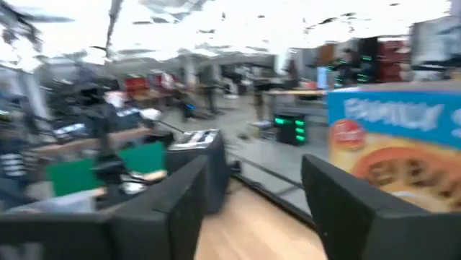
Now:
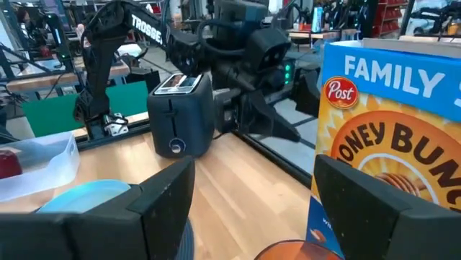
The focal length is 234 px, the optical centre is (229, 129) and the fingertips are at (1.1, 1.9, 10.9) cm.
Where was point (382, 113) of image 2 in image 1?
[390, 150]
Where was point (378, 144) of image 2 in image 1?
[392, 182]
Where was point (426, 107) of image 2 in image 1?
[430, 139]
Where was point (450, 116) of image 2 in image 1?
[454, 146]
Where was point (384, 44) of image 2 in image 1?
[381, 87]
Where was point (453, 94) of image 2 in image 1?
[451, 124]
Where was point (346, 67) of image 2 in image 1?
[349, 110]
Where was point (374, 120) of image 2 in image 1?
[385, 158]
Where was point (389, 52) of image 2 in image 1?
[385, 93]
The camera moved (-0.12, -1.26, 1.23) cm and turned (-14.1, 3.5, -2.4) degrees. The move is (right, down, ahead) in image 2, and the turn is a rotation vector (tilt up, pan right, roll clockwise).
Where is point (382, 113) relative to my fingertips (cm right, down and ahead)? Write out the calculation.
Match in image 1: (390, 150)
Lens distortion: small
Without the rotation = (390, 150) rotated by (14.1, -3.5, 2.4) degrees = (371, 99)
Shift in y = 99 - 113 = -14 px
Pixels from centre = 99 - 129 = -30 px
Depth = (focal length × move down - pixels from centre × move ahead) / shift = (234 × (-1.26) - (-30) × 1.23) / (-14) = (-294.84 - (-36.9)) / (-14) = -257.94 / (-14) = 18.4 cm
Right of the camera = (x - centre x) × depth / focal length = (382 - 229) × 18.4 / 234 = 12.0 cm
Down from the camera = (y - centre y) × depth / focal length = (113 - 129) × 18.4 / 234 = -1.3 cm
From the fingertips = (right, down, depth) - fingertips = (12.0, -1.3, 18.4) - (1.1, 1.9, 10.9) = (10.9, -3.2, 7.5) cm
Is that point where the fingertips would close? no
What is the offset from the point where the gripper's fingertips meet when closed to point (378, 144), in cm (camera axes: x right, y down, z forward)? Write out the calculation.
Match in image 1: (392, 182)
Lens distortion: small
Without the rotation = (392, 182) rotated by (14.1, -3.5, 2.4) degrees = (367, 129)
Shift in y = 129 - 144 = -15 px
Pixels from centre = 129 - 129 = 0 px
Depth = (focal length × move down - pixels from centre × move ahead) / shift = (234 × (-1.26) - 0 × 1.23) / (-15) = (-294.84 - 0) / (-15) = -294.84 / (-15) = 19.7 cm
Right of the camera ≈ 12.7 cm
Down from the camera ≈ 1.2 cm
From the fingertips = (right, down, depth) - fingertips = (12.7, 1.2, 19.7) - (1.1, 1.9, 10.9) = (11.6, -0.7, 8.8) cm
Is that point where the fingertips would close? no
